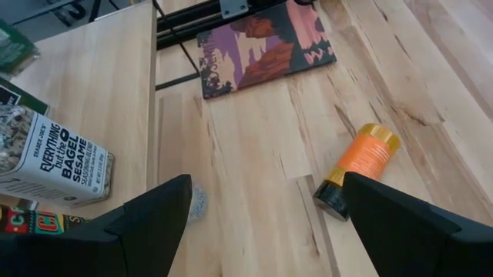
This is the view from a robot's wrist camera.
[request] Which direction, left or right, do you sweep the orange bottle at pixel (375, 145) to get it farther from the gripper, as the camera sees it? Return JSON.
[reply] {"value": "right"}
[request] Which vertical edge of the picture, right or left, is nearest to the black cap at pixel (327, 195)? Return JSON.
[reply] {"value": "right"}
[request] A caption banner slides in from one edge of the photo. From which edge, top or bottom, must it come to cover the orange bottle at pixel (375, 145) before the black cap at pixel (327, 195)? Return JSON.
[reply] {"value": "top"}
